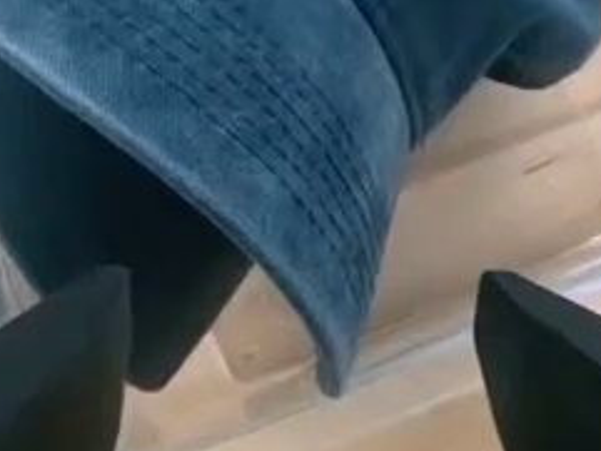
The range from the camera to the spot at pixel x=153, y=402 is 349 mm.
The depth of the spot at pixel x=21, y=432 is 65 mm.
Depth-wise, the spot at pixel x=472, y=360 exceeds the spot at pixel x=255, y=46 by 173 mm.
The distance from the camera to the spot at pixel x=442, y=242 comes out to 343 mm.
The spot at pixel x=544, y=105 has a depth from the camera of 347 mm.
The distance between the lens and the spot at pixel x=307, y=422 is 339 mm.
